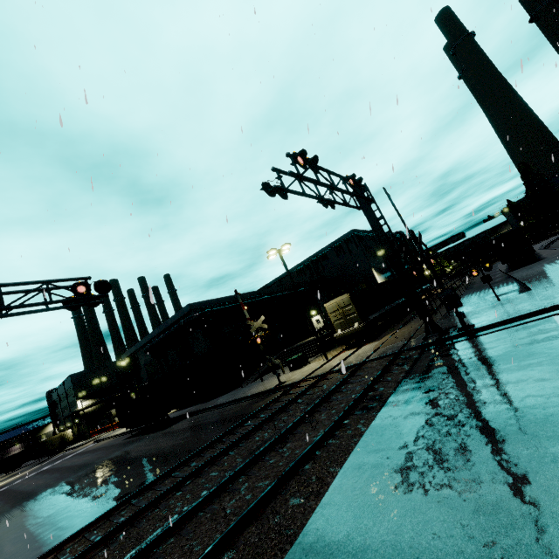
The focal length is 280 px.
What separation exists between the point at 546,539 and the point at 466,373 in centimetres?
603

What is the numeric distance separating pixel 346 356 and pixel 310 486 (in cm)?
1326

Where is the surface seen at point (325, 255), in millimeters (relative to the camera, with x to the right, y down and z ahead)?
(9049, -4740, 55156)

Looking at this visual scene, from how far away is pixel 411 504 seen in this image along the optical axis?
4379 millimetres

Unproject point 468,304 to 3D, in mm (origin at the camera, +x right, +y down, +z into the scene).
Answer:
(13626, 1794, 20141)

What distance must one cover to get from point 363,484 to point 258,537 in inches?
83.8

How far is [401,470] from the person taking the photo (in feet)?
17.4

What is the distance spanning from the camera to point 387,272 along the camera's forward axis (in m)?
55.6

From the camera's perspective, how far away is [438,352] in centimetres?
1195

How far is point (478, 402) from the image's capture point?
21.4 feet

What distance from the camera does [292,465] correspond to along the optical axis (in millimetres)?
6648

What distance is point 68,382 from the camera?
221 ft

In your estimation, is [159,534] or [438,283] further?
[438,283]

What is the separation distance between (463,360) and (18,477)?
63657mm

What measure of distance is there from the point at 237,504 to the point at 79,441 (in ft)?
273

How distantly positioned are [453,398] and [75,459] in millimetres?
41811

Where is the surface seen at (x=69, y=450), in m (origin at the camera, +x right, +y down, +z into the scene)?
(-40.89, 33.24, 54.41)

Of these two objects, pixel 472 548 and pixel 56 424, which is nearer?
pixel 472 548

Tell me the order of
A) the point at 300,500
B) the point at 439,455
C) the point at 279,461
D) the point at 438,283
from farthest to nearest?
the point at 438,283
the point at 279,461
the point at 300,500
the point at 439,455

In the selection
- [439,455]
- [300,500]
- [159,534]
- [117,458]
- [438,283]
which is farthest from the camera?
[117,458]

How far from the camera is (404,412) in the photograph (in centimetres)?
764

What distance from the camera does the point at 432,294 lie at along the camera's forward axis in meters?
40.5

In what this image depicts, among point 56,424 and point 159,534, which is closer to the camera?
point 159,534
